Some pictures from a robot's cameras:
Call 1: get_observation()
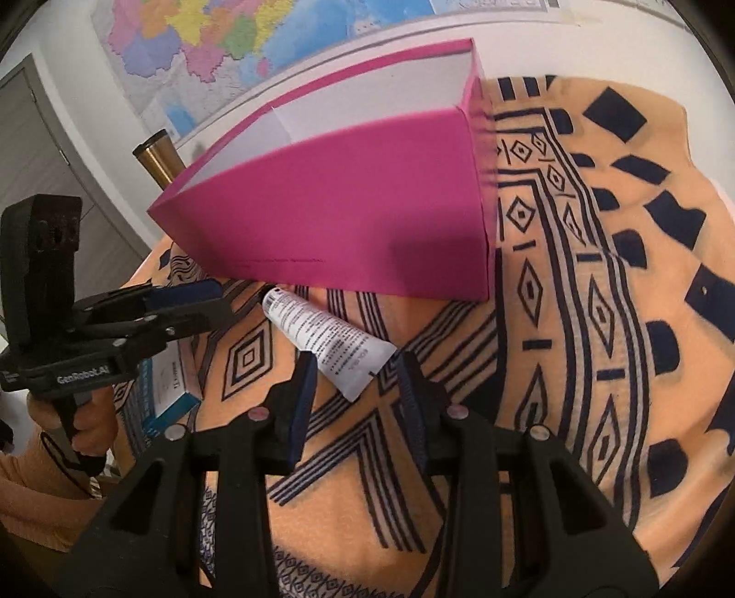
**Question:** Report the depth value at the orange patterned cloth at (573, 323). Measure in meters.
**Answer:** Roughly 0.111 m.

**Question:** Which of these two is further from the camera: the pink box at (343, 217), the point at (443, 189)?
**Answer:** The pink box at (343, 217).

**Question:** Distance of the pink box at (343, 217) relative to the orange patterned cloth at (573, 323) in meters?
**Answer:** Roughly 0.128 m.

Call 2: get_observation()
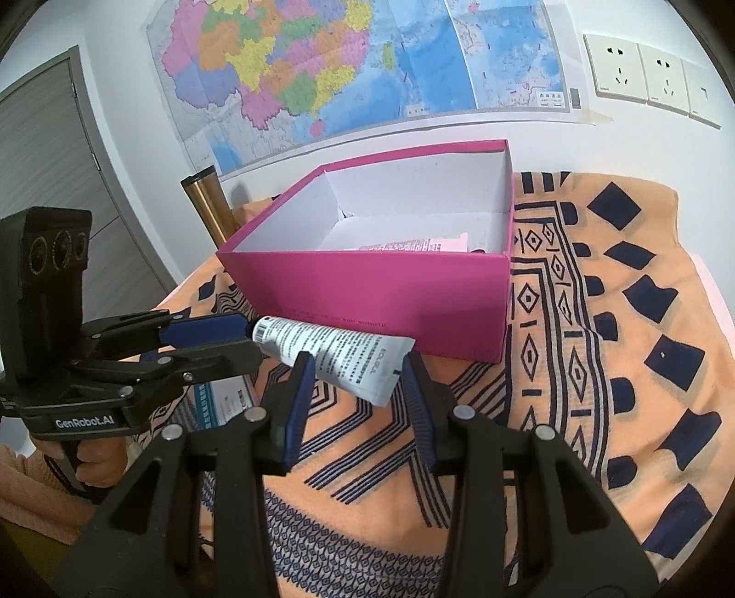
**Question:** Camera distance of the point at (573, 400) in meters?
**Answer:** Roughly 0.145 m.

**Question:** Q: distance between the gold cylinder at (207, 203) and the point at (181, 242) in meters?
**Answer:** Roughly 0.755 m.

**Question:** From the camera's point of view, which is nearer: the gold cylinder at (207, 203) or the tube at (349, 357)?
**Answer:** The tube.

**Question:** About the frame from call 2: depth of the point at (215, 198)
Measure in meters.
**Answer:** Roughly 0.529 m.

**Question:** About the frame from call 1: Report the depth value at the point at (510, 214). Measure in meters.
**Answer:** Roughly 0.176 m.

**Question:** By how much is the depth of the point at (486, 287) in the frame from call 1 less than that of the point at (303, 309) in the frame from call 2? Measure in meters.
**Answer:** 0.142 m.

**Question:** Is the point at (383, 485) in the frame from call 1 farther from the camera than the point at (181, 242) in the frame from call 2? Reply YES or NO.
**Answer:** NO.

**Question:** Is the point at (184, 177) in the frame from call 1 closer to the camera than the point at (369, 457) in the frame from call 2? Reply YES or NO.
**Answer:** NO.

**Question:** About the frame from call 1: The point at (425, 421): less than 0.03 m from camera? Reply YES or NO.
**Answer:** NO.

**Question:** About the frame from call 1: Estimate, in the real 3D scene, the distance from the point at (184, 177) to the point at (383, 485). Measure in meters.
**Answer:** Roughly 0.326 m.

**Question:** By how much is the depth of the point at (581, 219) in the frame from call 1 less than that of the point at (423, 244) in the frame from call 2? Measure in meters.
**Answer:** 0.135 m.

